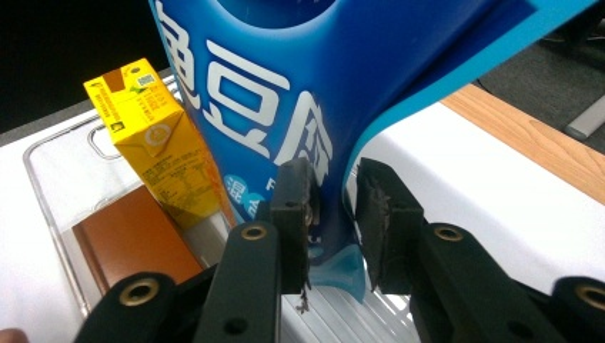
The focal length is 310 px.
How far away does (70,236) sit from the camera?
0.605 feet

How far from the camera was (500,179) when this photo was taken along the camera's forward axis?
10.65 inches

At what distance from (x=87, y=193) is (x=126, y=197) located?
0.317 feet

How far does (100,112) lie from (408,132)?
0.257m

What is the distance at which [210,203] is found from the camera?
241mm

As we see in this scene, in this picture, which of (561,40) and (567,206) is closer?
(567,206)

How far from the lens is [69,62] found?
1.065 m

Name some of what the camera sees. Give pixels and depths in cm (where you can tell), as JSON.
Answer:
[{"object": "yellow juice carton", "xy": [153, 139], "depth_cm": 17.3}, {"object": "blue snack pouch", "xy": [314, 93]}]

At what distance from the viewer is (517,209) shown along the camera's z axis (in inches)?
9.93

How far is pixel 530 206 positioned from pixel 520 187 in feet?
0.060

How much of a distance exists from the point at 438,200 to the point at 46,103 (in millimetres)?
1366

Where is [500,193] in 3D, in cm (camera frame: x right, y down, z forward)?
(16.8, 1.9, 26.2)

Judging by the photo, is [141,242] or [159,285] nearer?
[159,285]

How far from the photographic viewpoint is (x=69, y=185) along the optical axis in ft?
0.893

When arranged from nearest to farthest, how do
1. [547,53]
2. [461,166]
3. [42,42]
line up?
[461,166], [42,42], [547,53]

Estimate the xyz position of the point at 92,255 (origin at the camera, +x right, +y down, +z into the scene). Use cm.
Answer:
(-12.1, 4.8, 17.7)

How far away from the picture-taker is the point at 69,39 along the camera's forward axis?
1.024m

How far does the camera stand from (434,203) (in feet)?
0.851
